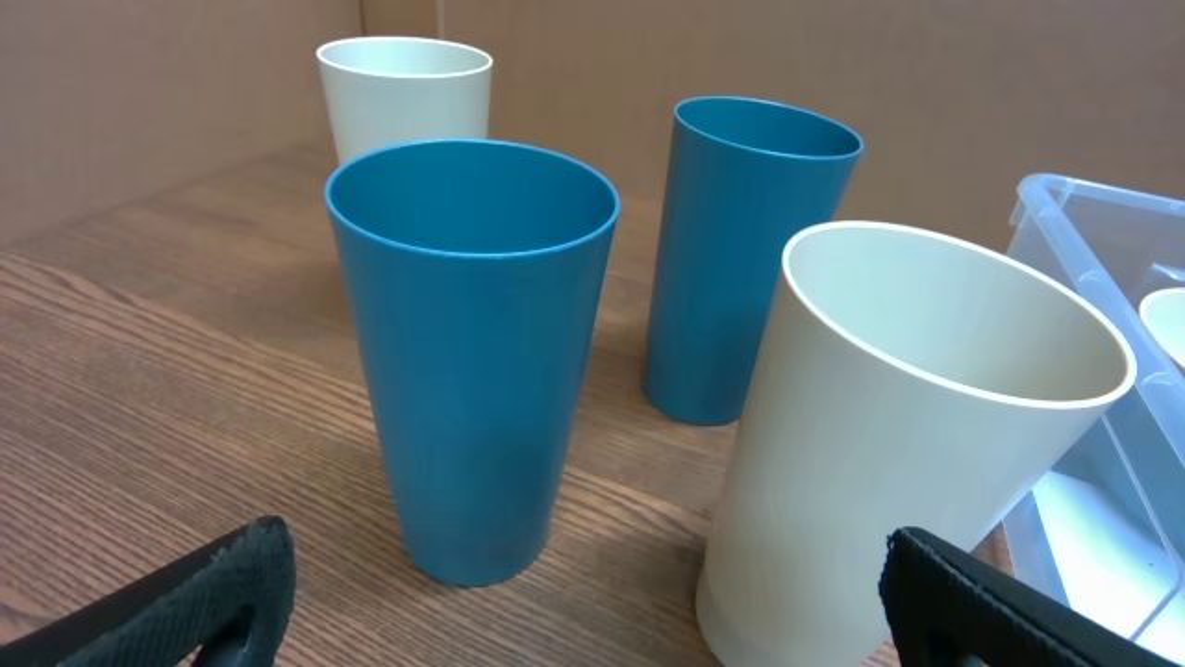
To fit around the light blue cup at column 474, row 219, the fingers should spread 7.4 cm.
The longest measurement of the light blue cup at column 474, row 219 is around 16.4 cm.
Looking through the camera, the light blue cup at column 474, row 219 is about 23.6 cm away.
